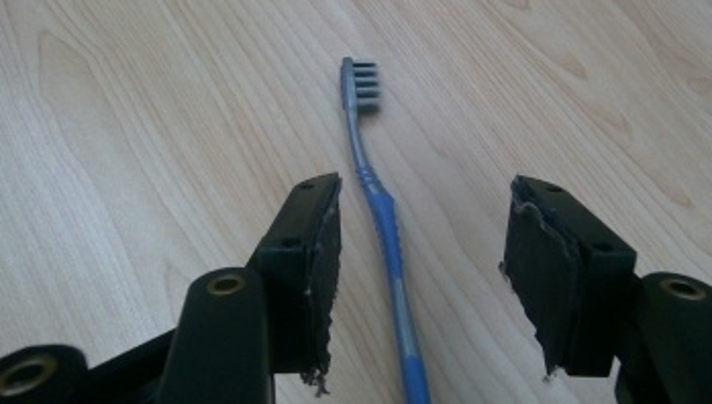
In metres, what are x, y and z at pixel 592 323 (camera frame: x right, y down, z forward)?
(0.040, 0.021, 0.074)

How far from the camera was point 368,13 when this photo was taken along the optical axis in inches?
9.03

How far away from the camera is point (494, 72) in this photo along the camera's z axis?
0.23 m

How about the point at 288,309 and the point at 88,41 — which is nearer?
the point at 288,309

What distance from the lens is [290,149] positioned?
205 millimetres

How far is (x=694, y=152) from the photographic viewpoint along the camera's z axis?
0.22m

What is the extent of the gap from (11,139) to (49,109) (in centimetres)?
2.0

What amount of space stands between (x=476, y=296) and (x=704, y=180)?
0.14 metres

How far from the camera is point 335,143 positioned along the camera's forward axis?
8.16 inches

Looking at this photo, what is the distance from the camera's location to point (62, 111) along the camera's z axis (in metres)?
0.20

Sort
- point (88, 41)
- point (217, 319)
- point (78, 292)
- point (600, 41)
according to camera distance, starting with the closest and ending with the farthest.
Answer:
point (217, 319)
point (78, 292)
point (88, 41)
point (600, 41)

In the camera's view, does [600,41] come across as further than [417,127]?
Yes

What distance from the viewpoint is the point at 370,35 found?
226 mm

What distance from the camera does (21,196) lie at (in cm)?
19.0

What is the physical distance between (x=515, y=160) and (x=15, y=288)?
0.22 m

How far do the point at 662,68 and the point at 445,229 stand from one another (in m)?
0.16

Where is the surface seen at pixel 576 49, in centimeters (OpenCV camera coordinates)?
(12.1, -8.3, 23.4)

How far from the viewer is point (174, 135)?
0.663ft

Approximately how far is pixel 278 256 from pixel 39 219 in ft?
0.53

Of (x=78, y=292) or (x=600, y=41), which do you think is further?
(x=600, y=41)

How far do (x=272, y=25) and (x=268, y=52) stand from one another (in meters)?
0.02

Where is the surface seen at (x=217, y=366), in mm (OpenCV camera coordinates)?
(-17, 20, 57)

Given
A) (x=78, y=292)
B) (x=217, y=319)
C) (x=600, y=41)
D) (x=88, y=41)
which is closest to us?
(x=217, y=319)
